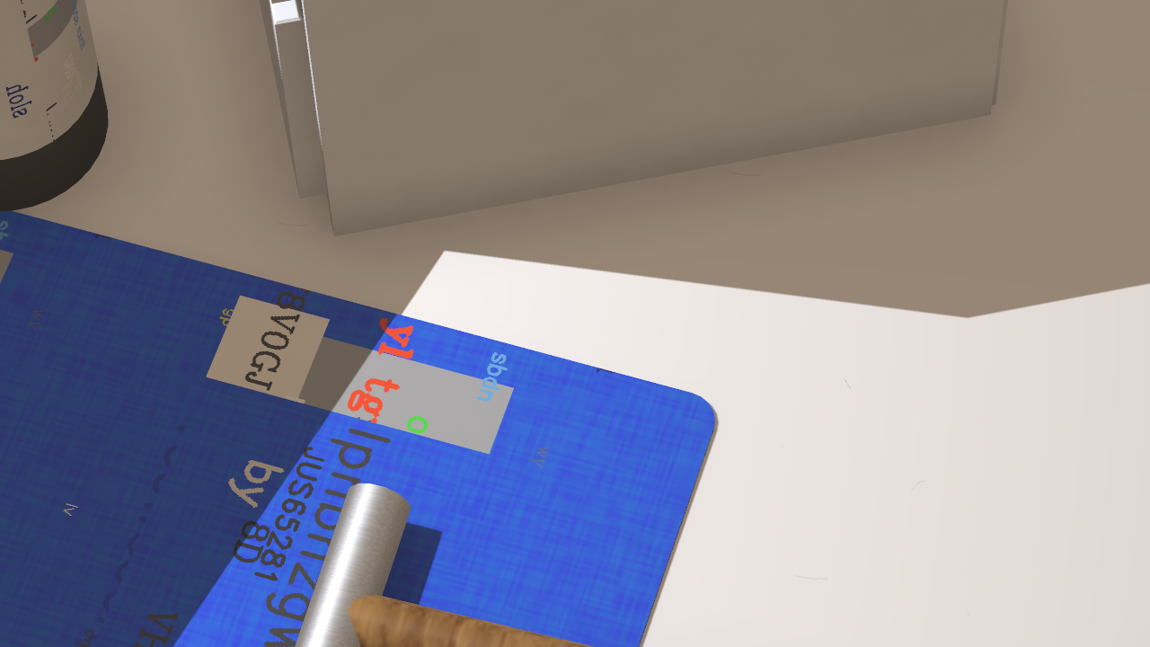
From the viewpoint of this photo, the spot at pixel [512, 168] is 1.8 meters away.
The z-distance from the camera to the spot at pixel [823, 145] is 1.8 meters.
The spot at pixel [556, 174] has a depth from the camera of 1.8 meters.
Relative to the camera, the spot at pixel [553, 105] sits at a depth of 1.8 meters.
From where the picture was taken, the spot at pixel [110, 538] is about 1.7 meters away.
The distance of the spot at pixel [48, 185] from the spot at pixel [553, 105] is about 0.2 meters.
The Euclidean distance from the spot at pixel [823, 145] to the spot at pixel [570, 171] measures 0.1 meters.
